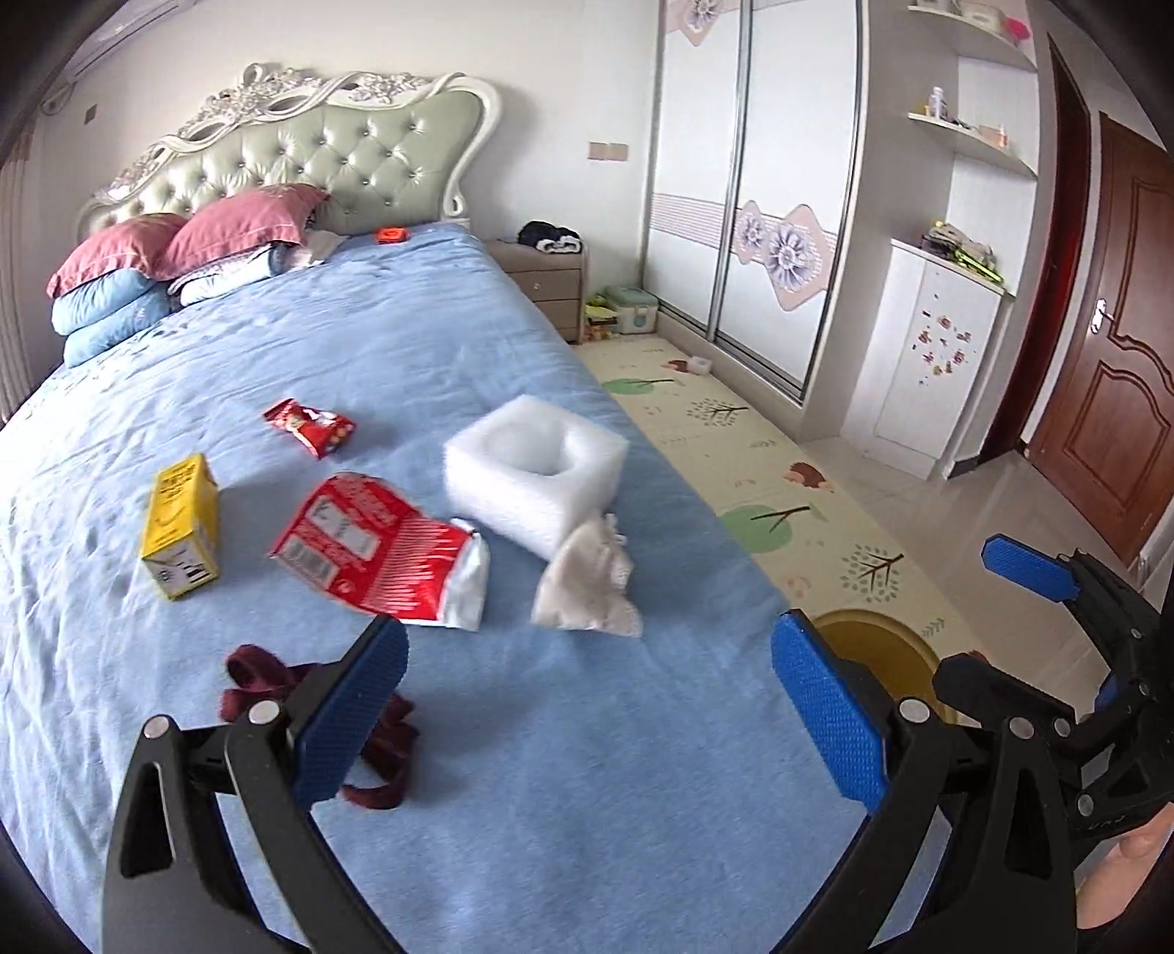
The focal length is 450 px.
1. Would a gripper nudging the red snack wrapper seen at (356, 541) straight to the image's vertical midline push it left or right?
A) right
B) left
A)
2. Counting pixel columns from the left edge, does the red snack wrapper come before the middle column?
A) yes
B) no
A)
